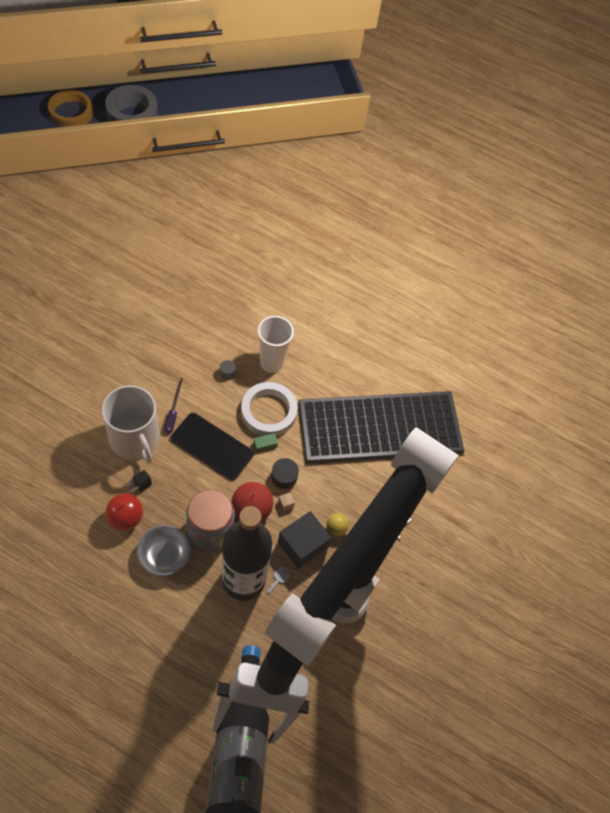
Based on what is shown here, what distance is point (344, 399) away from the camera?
1651 millimetres

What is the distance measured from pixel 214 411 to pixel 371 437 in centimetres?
30.0

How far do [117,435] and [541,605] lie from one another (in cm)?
79.5

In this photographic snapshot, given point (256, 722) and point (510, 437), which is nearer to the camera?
point (256, 722)

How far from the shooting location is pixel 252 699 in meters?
1.164

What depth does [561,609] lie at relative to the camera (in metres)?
1.510

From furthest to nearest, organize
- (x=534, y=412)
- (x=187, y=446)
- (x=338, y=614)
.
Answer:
(x=534, y=412) → (x=187, y=446) → (x=338, y=614)

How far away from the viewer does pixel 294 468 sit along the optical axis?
1.556 meters

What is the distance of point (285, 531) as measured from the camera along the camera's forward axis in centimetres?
147.2

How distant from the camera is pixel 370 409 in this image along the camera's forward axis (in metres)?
1.643

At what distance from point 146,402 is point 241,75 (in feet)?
3.033

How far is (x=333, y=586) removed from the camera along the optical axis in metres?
1.078

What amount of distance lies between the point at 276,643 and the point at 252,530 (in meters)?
0.188

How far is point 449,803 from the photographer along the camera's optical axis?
134.5cm

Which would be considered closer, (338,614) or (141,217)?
(338,614)

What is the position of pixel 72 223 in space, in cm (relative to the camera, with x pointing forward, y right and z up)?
(180.5, -48.6, 38.3)

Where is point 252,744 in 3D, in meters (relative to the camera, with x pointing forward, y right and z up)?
(1.230, -0.075, -0.481)
